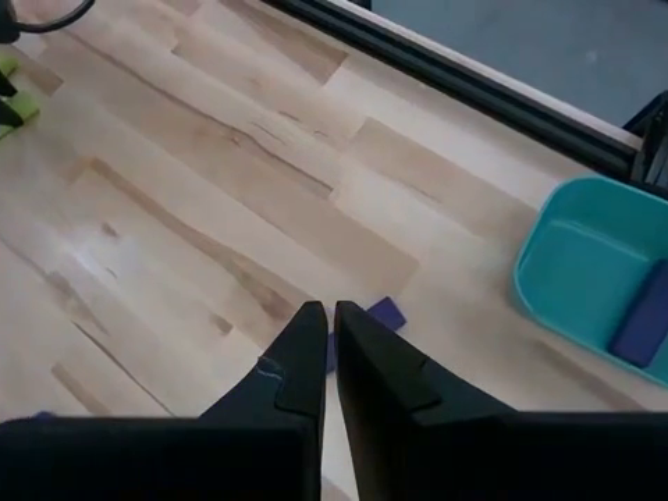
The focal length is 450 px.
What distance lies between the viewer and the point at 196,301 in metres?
0.382

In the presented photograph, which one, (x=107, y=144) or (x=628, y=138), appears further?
(x=107, y=144)

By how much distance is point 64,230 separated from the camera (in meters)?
0.411

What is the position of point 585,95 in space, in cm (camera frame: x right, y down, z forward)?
(68.3, -42.5, 129.3)

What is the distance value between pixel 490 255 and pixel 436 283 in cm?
4.8

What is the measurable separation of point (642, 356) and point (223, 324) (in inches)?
12.08

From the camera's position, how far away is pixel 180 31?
458 mm

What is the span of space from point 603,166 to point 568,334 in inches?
5.67

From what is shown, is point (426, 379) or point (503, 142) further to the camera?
point (503, 142)

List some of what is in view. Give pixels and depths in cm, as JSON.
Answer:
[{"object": "teal plastic bowl", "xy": [610, 284], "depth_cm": 35.2}]

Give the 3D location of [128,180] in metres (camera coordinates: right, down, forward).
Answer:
(-0.198, -0.068, 0.419)

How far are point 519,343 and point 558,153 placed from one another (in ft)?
0.522

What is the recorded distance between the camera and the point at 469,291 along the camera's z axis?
36.4 cm

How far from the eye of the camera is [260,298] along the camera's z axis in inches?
14.85

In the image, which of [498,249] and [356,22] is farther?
[356,22]

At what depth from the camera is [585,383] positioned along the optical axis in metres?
0.340

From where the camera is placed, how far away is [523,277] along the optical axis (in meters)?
0.360

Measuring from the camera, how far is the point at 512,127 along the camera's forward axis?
39.3 cm
